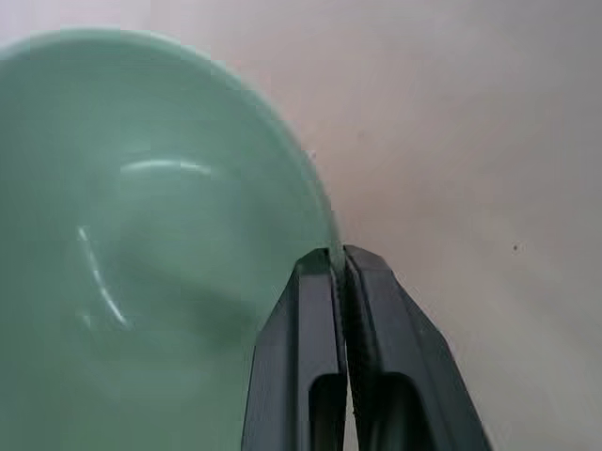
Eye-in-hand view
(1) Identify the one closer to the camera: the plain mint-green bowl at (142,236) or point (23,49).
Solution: point (23,49)
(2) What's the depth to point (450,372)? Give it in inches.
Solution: 2.4
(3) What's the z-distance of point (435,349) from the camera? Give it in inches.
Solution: 2.5
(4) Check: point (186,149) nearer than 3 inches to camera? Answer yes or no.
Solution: No.
